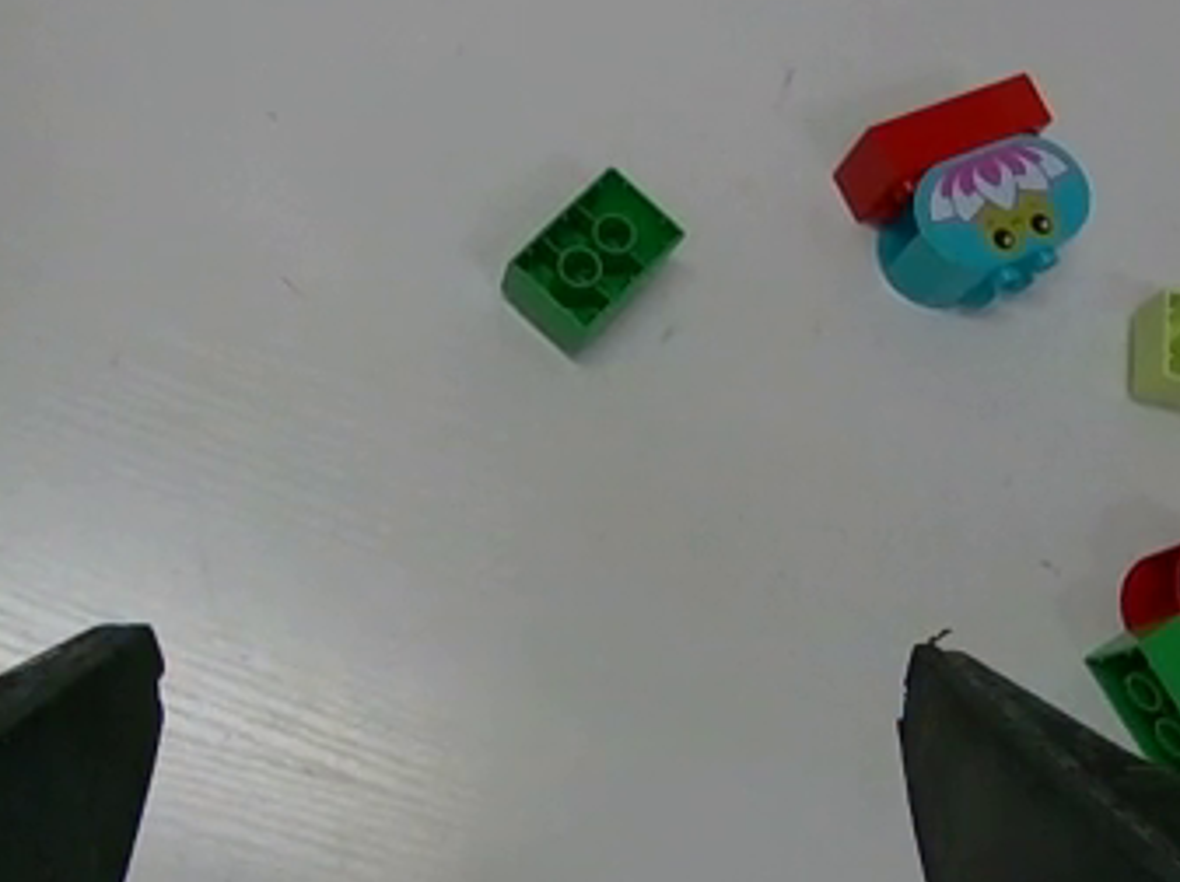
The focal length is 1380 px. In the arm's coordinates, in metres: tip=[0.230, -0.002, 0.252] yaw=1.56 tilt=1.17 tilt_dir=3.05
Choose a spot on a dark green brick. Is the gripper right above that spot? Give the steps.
Dark green brick: pixel (593, 260)
Where the gripper would land: (382, 819)
Error right in the picture ~ 0.052 m
Error up in the picture ~ 0.161 m
Picture right, in the arm's axes = (cos(yaw), sin(yaw)) = (cos(1.56), sin(1.56)) = (0.011, 1.000)
Picture up, in the arm's axes = (-sin(yaw), cos(yaw)) = (-1.000, 0.011)
Move = error right * picture right + error up * picture up = 0.052 * (0.011, 1.000) + 0.161 * (-1.000, 0.011) = (-0.160, 0.054) m
Target = tip + move = (0.230, -0.002) + (-0.160, 0.054) = (0.070, 0.052) m
Length of the move = sqrt((-0.160)**2 + 0.054**2) = 0.169 m
Lined up (within 0.02 m)? 0.169 >= 0.02, so no
